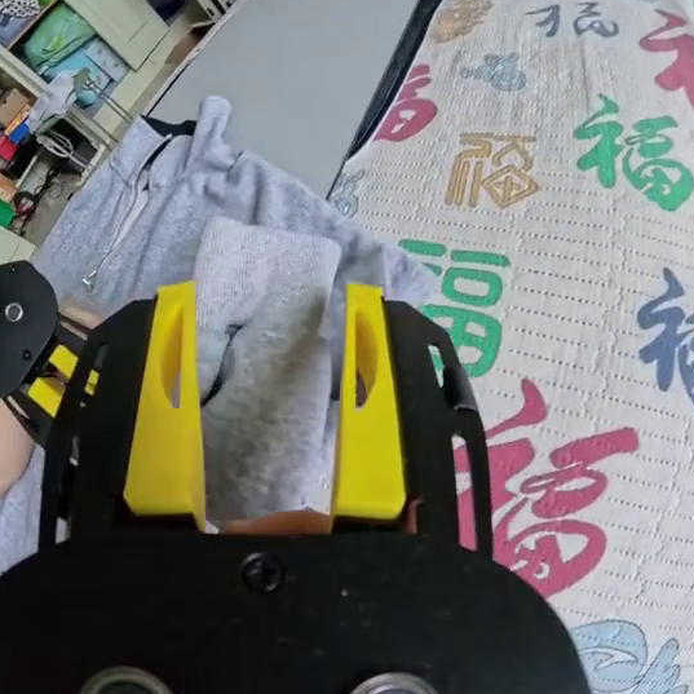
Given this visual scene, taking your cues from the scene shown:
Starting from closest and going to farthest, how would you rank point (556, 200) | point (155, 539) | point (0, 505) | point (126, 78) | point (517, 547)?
point (155, 539)
point (517, 547)
point (556, 200)
point (0, 505)
point (126, 78)

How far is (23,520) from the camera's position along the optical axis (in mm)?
320

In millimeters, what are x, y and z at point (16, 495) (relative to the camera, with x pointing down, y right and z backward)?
(219, -414, -331)

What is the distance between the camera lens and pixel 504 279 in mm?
258

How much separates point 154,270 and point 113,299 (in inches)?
2.93

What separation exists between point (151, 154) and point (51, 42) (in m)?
2.067

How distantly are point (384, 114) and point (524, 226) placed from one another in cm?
19.7

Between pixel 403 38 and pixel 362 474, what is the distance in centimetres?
51.4

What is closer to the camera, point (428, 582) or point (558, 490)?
point (428, 582)

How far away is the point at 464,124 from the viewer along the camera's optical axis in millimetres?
307

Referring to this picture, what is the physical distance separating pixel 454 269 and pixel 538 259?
6.4 centimetres

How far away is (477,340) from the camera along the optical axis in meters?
0.254

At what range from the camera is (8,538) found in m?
0.318

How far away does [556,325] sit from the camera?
0.776 feet

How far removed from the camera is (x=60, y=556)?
0.041 metres

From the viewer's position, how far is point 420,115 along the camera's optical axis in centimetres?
32.9

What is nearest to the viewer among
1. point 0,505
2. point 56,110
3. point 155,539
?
point 155,539

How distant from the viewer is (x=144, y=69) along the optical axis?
5.387 feet

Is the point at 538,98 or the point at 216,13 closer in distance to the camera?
the point at 538,98

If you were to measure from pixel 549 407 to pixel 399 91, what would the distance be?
349 millimetres

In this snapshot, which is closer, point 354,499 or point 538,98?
point 354,499

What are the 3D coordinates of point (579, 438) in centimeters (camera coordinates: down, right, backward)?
(6.1, 15.1, -21.3)

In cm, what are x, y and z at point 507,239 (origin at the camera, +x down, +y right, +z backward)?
(-7.7, 12.6, -26.4)
